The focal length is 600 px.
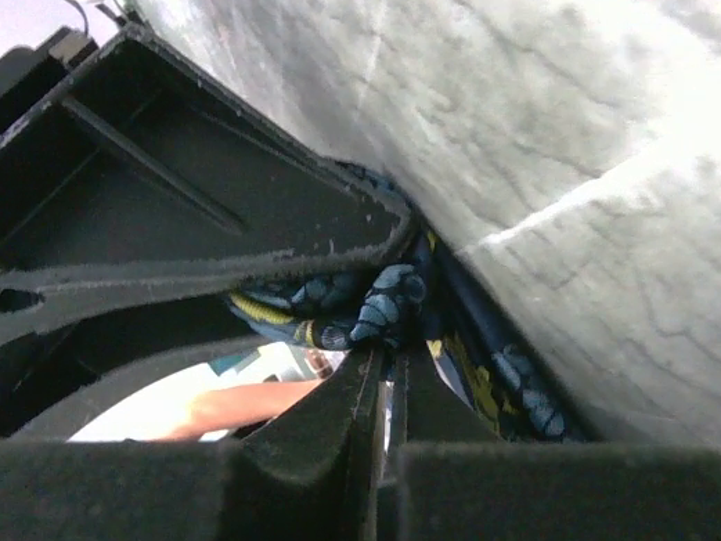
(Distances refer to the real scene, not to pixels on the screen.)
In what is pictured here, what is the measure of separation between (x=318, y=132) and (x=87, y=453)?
6.08 inches

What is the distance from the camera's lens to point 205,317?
0.17 m

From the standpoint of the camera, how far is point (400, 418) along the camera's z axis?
8.7cm

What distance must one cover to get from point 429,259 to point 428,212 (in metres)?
0.01

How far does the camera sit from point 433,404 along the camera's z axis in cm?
9.2

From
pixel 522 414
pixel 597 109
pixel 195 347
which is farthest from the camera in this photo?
pixel 195 347

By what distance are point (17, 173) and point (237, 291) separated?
0.171 ft

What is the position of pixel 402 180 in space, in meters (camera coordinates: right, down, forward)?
(0.010, -0.020, 0.135)

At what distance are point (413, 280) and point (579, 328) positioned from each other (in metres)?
0.04

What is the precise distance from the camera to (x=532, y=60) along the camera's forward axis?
6.7 centimetres

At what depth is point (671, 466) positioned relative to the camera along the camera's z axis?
31 millimetres

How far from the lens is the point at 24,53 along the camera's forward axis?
0.486 feet

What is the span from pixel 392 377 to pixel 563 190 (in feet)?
0.16

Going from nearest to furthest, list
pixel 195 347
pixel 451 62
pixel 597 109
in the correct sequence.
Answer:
pixel 597 109, pixel 451 62, pixel 195 347

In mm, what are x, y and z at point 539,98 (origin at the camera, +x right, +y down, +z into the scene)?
(21, -21, 70)

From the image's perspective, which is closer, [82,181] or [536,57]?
[536,57]

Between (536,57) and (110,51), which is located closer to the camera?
(536,57)

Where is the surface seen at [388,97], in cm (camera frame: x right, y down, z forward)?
(0.5, -3.3, 11.4)

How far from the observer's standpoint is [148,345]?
17.1 centimetres

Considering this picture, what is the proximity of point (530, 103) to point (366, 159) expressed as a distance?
3.20 inches

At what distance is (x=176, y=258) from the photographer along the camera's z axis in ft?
0.43

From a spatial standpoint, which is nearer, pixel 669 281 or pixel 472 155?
pixel 669 281

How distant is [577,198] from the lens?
7.4cm
